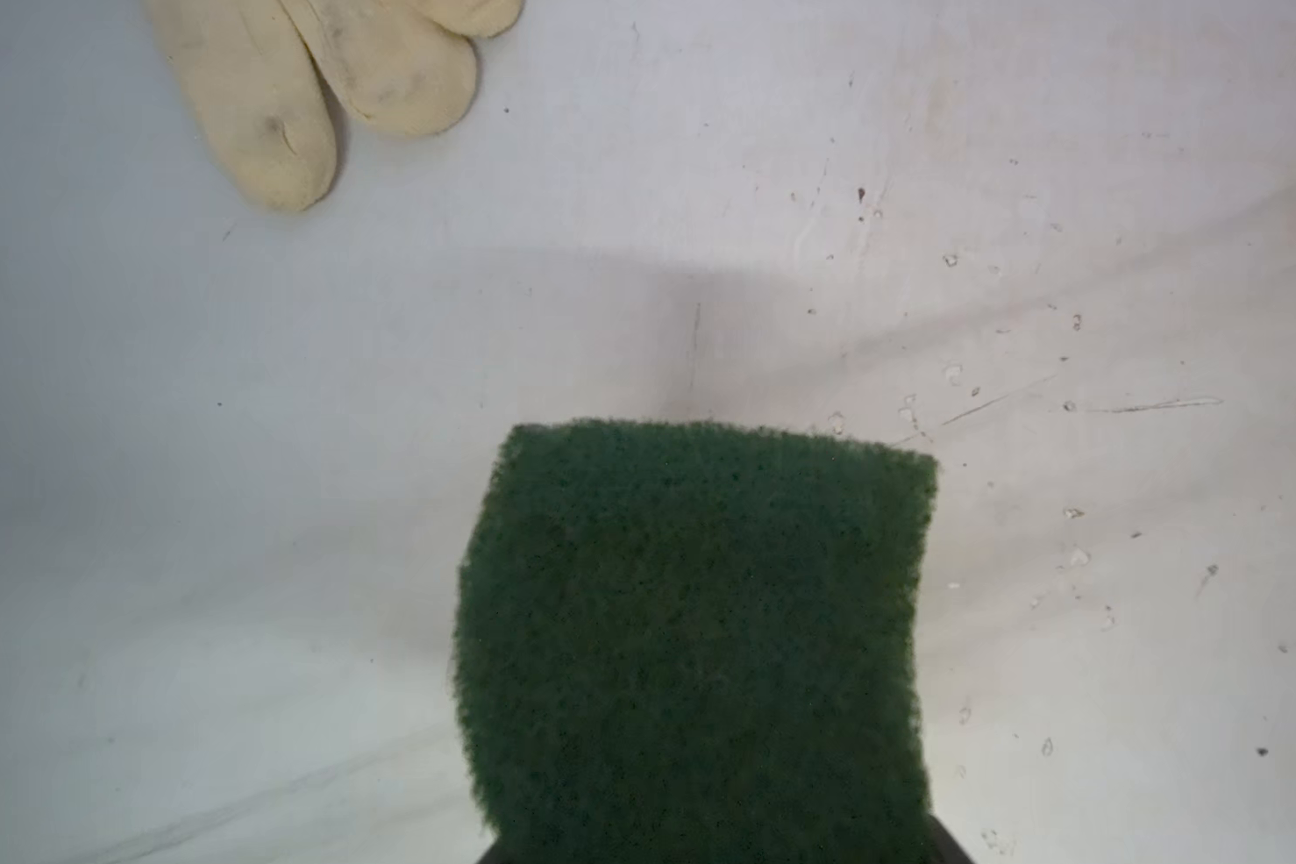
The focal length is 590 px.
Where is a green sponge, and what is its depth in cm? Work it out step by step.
Location: (686, 696)
Opposite edges: (464, 733), (917, 733)
Span in the image = 917 - 464 = 453 px
True span ~ 6.4 cm
Distance = focal length * true span / span in the image = 590 * 6.4 / 453 = 8.3 cm
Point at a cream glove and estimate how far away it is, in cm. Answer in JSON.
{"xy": [388, 46], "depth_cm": 17.2}
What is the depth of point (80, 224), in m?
0.185
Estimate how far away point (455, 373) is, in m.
0.171
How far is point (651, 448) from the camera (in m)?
0.088
